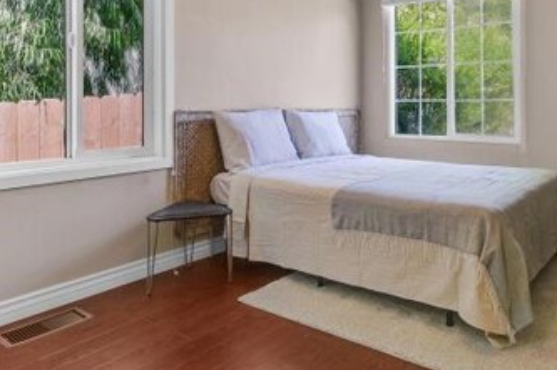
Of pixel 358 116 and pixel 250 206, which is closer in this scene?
pixel 250 206

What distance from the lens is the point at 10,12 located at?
8.46 ft

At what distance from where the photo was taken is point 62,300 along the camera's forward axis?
2.82 m

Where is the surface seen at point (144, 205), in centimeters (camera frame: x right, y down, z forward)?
(-78, 10, 312)

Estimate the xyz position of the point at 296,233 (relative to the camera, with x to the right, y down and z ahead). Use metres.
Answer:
(0.13, 0.26, 2.77)

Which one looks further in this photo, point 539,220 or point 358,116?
point 358,116

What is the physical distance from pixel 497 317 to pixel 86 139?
2405mm

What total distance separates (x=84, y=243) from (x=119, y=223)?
0.21m

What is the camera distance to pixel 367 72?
4.46 meters

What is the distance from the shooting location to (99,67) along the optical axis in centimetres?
295

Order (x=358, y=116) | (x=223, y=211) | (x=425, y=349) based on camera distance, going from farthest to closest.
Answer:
(x=358, y=116) → (x=223, y=211) → (x=425, y=349)

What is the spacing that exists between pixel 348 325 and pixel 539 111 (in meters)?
2.35

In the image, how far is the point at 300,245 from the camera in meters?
2.76

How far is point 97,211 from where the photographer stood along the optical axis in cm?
292

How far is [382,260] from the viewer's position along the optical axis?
7.77 ft

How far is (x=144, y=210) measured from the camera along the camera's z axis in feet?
10.2

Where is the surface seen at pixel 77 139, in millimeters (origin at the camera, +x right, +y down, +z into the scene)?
(-1106, -282, 2917)

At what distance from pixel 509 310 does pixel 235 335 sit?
122 centimetres

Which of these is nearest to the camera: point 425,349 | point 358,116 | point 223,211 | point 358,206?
point 425,349

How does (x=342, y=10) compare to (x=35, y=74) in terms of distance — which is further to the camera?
(x=342, y=10)

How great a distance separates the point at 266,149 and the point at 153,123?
0.76 meters

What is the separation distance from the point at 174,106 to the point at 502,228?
2.15 metres

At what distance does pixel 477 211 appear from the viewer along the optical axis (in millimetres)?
1989
